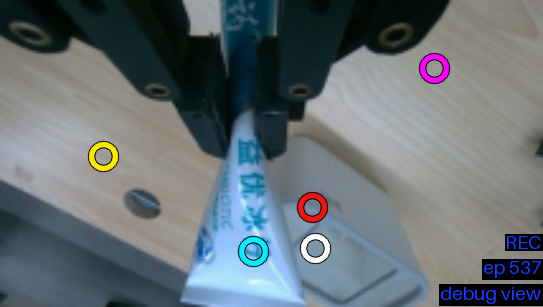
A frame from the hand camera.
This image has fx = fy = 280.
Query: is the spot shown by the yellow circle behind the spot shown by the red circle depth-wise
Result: Yes.
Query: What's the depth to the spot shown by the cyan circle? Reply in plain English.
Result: Maybe 84 millimetres.
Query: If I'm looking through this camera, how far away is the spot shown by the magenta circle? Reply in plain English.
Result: Looks like 242 millimetres.
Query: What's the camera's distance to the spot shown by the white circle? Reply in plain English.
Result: It's roughly 274 millimetres from the lens.
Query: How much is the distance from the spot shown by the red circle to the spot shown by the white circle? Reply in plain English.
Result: My estimate is 103 millimetres.
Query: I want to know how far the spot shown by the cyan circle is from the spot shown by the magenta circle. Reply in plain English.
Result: approx 239 millimetres
